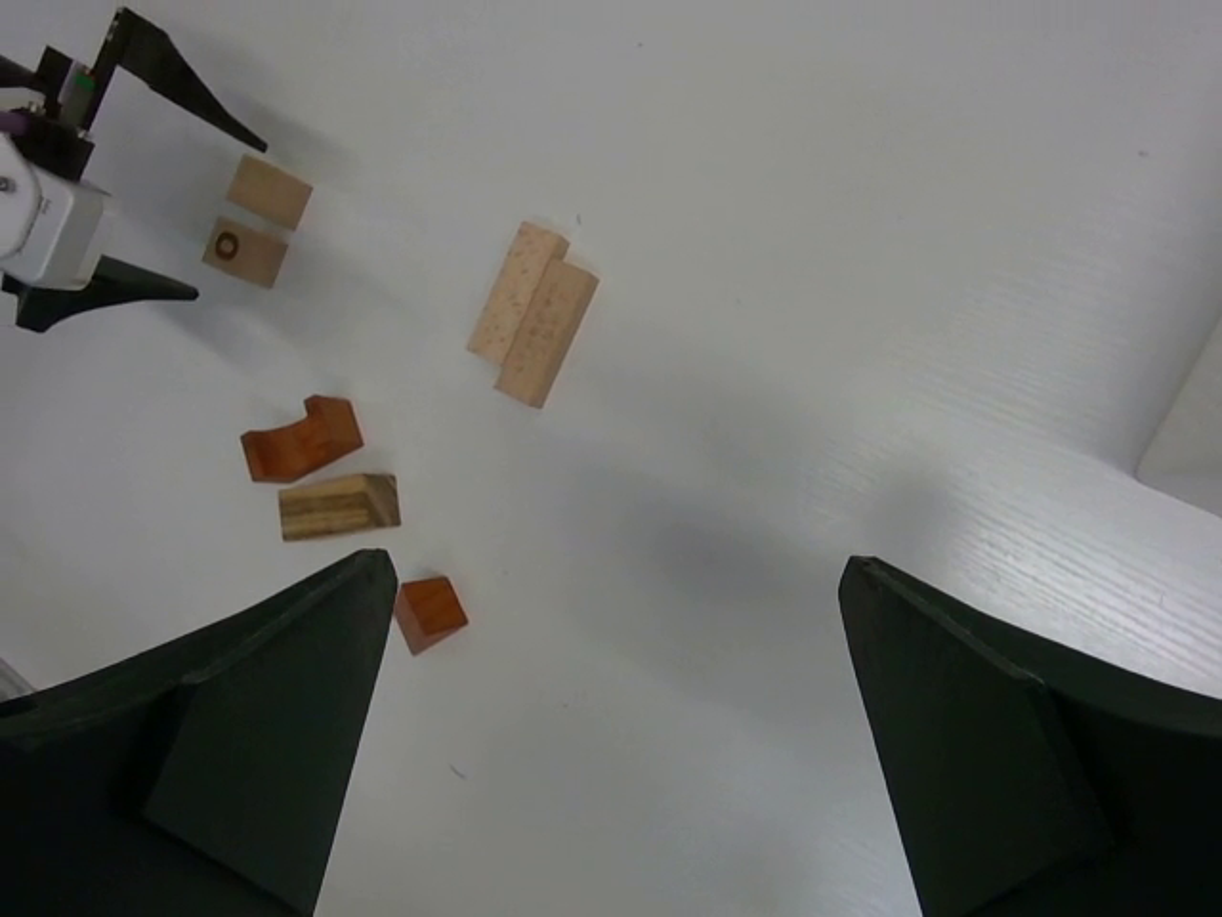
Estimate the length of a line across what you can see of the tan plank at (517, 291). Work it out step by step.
True span ≈ 7.3 cm
Edge pixels: (484, 358), (547, 231)
Span in the image = √((547 − 484)² + (358 − 231)²) = 142 px
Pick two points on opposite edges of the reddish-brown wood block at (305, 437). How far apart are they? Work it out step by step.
True span ≈ 6.7 cm
Edge pixels: (248, 466), (354, 413)
Span in the image = √((354 − 248)² + (466 − 413)²) = 119 px
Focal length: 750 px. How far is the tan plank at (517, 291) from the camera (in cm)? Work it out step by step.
Depth = focal length × true span ÷ span in the image = 750 × 7.3 ÷ 142 = 38.6 cm
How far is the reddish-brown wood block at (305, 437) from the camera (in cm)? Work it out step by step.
Depth = focal length × true span ÷ span in the image = 750 × 6.7 ÷ 119 = 42.2 cm
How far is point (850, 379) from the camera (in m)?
0.347
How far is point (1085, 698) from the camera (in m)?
0.077
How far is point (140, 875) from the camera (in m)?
0.073
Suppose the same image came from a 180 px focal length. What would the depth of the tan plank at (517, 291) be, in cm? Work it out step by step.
Depth = focal length × true span ÷ span in the image = 180 × 7.3 ÷ 142 = 9.3 cm
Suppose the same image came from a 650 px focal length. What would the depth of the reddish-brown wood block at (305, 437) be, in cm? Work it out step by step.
Depth = focal length × true span ÷ span in the image = 650 × 6.7 ÷ 119 = 36.6 cm
